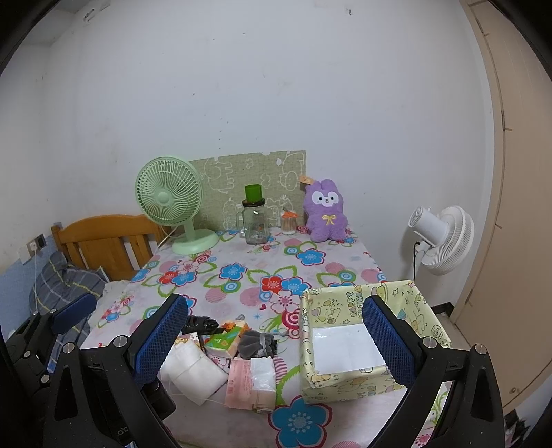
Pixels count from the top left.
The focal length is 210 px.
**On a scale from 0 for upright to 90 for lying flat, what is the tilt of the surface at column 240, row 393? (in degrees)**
79 deg

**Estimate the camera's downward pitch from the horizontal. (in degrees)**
22 deg

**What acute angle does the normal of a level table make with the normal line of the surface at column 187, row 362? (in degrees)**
27 deg

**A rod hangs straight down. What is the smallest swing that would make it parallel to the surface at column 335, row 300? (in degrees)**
6 deg

